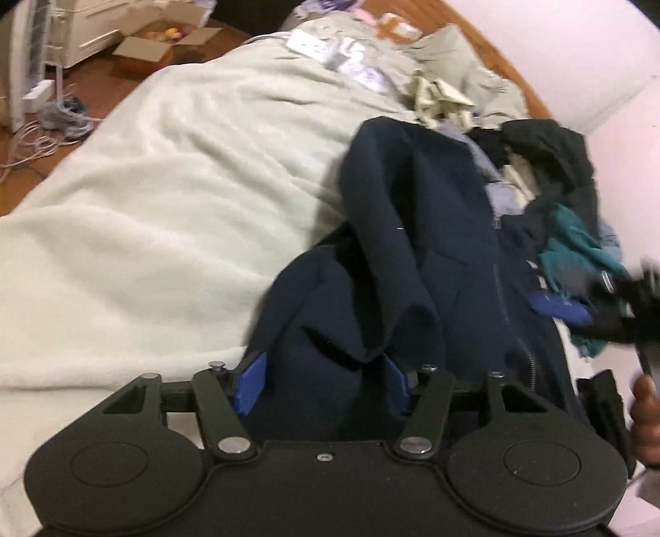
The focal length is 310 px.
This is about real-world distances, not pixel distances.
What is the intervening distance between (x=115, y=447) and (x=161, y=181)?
22.1 cm

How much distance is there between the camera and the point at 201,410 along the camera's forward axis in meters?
0.076

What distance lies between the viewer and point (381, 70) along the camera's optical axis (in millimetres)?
661

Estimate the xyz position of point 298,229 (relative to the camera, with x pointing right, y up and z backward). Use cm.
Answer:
(-2.4, 4.9, -25.4)

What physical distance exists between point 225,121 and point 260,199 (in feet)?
0.373

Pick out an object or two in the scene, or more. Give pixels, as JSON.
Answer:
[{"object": "navy jacket", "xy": [412, 256]}]

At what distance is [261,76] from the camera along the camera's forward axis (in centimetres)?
35.4

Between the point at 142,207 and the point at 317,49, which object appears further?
the point at 317,49

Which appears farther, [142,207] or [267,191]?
[267,191]

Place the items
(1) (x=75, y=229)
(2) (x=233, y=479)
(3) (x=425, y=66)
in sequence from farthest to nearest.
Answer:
(3) (x=425, y=66) → (1) (x=75, y=229) → (2) (x=233, y=479)

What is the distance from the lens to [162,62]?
819mm

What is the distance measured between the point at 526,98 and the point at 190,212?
2.025m

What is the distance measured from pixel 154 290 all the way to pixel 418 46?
1.711 metres

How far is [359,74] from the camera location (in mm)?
524

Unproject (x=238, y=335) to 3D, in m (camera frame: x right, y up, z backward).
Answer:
(-0.056, -0.030, -0.191)

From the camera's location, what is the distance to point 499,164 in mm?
797

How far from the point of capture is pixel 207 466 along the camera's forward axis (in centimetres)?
5.4

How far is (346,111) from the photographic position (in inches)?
16.99
